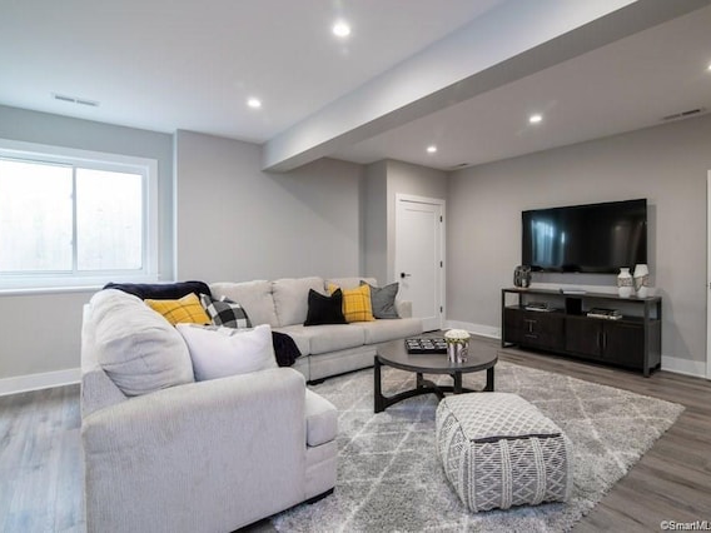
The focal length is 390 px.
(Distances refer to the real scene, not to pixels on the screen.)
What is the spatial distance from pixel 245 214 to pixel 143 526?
12.2ft

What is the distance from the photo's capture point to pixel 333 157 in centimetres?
547

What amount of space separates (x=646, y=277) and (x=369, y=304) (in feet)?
9.63

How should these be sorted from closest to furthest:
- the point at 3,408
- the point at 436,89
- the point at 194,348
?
the point at 194,348 → the point at 436,89 → the point at 3,408

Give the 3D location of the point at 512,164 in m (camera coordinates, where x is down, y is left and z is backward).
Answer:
(-1.44, -2.22, -5.36)

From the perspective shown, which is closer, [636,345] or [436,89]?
[436,89]

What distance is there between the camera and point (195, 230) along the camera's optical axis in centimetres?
442

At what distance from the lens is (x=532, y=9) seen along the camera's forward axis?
6.44 feet

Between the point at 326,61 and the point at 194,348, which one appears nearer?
the point at 194,348

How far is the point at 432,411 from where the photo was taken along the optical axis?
290 cm

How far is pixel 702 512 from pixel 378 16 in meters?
3.04

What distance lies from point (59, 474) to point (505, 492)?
2.38m

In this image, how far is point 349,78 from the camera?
3062 mm

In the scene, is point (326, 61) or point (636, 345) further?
point (636, 345)

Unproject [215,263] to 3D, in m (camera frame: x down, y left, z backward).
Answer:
(-0.04, 1.60, -4.56)

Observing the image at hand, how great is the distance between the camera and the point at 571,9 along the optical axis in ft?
5.90

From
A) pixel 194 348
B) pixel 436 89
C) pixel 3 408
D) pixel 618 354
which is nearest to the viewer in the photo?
pixel 194 348

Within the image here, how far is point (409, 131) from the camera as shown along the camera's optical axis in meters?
4.28

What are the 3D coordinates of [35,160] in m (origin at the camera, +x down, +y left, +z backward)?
(-1.04, 3.14, -3.98)

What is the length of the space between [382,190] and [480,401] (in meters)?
3.94

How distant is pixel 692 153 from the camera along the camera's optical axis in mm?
3763

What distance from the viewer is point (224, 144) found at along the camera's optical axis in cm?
462

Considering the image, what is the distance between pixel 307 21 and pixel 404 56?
2.39 ft
